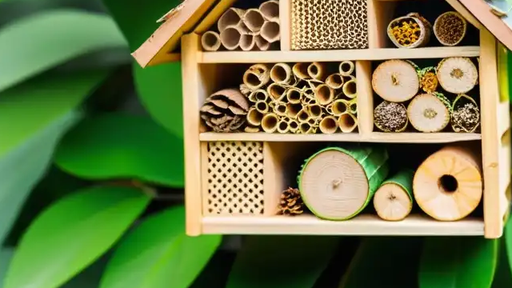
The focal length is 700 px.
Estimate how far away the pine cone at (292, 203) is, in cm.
74.4
